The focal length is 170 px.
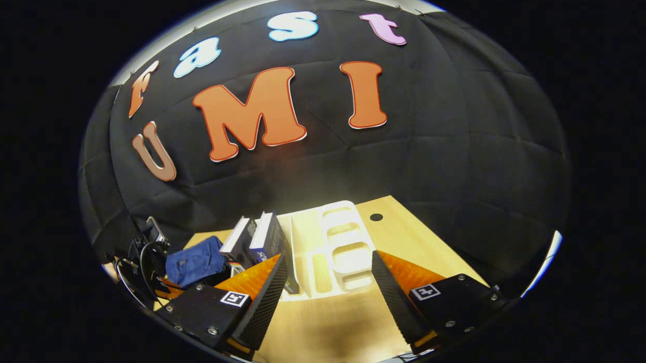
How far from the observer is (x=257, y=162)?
58.1 cm

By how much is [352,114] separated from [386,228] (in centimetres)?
50.3

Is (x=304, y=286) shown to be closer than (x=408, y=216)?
Yes

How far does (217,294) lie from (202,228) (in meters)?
0.829

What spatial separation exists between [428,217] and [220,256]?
1040mm

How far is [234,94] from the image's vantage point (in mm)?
435

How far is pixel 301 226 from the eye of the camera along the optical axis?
0.501 meters

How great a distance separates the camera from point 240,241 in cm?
32.0

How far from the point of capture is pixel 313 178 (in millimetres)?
663

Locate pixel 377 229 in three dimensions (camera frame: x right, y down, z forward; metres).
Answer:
(0.211, 0.210, 0.595)

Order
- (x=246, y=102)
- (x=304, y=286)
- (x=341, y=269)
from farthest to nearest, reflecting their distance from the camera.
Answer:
(x=246, y=102) → (x=304, y=286) → (x=341, y=269)

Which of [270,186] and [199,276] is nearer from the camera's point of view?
[199,276]

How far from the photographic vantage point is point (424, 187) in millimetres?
788

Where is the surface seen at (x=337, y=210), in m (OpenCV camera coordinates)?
(0.042, 0.095, 0.474)

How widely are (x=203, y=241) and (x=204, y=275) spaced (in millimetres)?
181

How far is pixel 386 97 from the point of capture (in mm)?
552

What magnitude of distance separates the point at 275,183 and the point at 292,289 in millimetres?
442

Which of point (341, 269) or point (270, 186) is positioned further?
point (270, 186)

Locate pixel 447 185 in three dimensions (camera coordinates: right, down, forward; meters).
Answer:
(0.627, 0.020, 0.677)

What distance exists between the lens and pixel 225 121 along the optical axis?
472 millimetres

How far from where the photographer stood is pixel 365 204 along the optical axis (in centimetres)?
76.1

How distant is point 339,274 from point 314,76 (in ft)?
2.155

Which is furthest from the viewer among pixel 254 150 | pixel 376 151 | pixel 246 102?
pixel 376 151
